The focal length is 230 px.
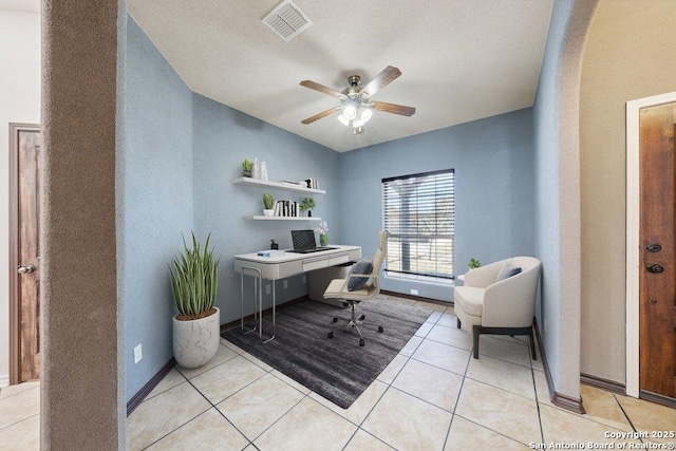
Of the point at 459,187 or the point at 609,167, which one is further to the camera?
the point at 459,187

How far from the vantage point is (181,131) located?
2.21m

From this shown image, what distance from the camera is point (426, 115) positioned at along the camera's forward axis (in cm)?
305

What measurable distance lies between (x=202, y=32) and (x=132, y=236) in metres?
1.56

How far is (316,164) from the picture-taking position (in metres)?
4.01

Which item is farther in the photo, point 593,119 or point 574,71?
point 593,119

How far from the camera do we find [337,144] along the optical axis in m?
4.09

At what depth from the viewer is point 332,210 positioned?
14.2ft

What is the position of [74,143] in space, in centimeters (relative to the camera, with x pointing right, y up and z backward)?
(-80, 25, -70)

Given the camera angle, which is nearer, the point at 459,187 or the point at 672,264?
the point at 672,264

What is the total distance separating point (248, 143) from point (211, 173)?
0.68 metres

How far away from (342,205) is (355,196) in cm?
33

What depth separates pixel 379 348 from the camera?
2.26m

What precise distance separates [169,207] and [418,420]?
246 centimetres

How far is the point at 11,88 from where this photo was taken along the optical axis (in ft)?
5.33

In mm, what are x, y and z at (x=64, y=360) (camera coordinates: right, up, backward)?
(-801, -397, -676)

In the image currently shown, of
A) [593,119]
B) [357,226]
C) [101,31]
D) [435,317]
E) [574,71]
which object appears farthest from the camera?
[357,226]

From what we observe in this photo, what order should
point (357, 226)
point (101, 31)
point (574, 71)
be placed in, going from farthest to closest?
point (357, 226)
point (574, 71)
point (101, 31)

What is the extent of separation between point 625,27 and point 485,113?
4.85 feet

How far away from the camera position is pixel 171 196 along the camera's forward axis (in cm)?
204

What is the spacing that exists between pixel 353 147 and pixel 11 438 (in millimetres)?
4463

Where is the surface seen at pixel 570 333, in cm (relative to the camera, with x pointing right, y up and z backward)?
(146, -67, -144)

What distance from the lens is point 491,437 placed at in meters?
1.29
